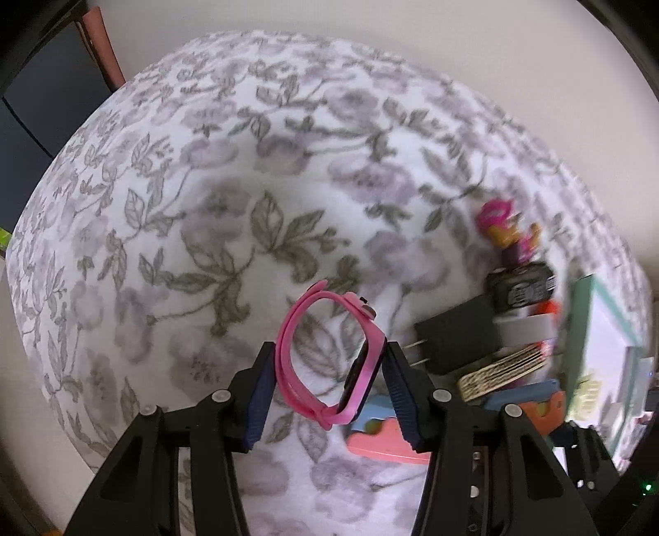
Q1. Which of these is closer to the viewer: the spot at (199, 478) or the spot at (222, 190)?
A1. Going with the spot at (199, 478).

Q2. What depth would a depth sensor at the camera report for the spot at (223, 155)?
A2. That's 9.5 in.

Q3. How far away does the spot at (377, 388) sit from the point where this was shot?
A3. That's 7.2 in.

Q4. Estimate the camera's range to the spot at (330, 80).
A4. Roughly 11.3 in.

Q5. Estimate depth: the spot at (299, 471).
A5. Close to 6.4 in.

